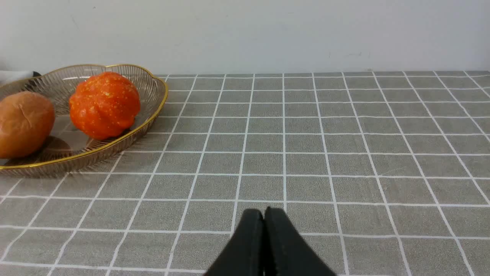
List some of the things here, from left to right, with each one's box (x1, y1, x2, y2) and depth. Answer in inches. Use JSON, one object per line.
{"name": "round wire basket", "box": [0, 64, 168, 176], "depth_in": 16.7}
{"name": "orange pumpkin", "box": [69, 72, 140, 140], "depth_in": 15.7}

